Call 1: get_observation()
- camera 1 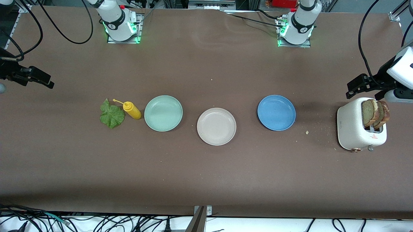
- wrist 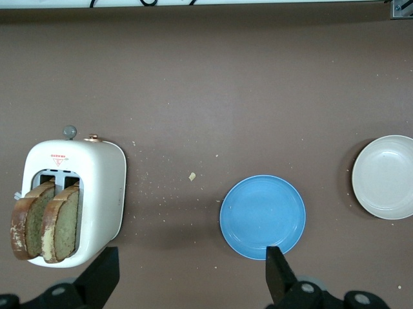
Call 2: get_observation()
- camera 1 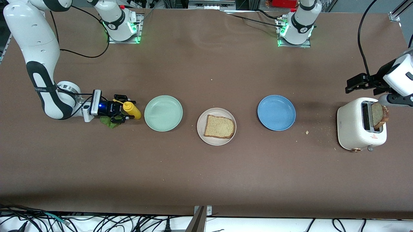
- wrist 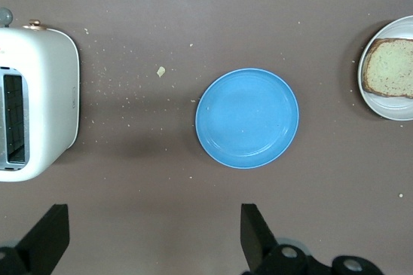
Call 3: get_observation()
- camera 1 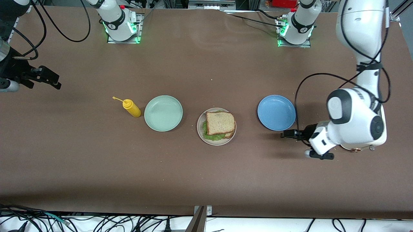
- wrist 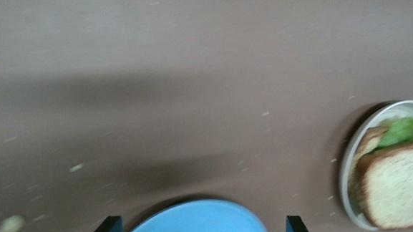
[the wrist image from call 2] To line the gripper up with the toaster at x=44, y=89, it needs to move 172 millimeters left.
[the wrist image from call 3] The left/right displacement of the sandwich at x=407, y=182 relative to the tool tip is 252 millimeters right.
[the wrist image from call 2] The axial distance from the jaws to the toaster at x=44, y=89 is 245 millimeters.
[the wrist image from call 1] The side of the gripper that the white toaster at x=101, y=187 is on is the left.
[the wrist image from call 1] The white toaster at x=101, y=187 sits 441 millimeters from the camera.
